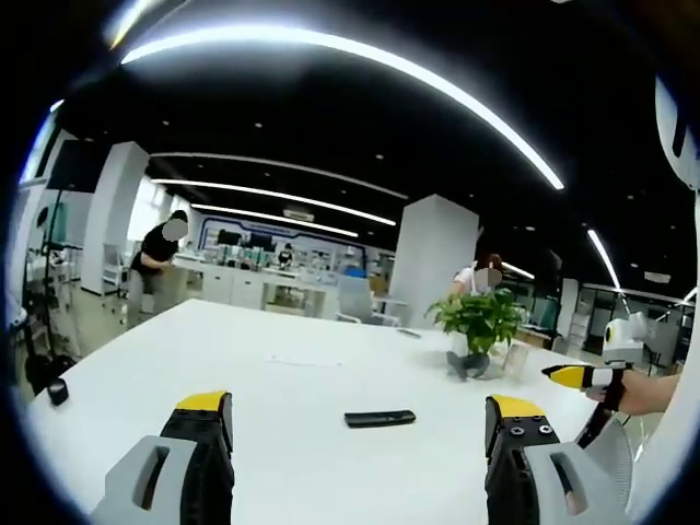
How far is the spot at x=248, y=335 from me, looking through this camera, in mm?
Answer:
Approximately 731 mm.
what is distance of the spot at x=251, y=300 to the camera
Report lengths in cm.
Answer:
222.3 cm or so.
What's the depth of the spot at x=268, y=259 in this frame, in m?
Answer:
About 3.972 m.
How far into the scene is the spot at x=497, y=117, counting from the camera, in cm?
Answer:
Maybe 118.7 cm.
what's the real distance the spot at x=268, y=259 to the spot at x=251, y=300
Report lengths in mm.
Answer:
1920 mm
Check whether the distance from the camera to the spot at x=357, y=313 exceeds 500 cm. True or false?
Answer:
False.
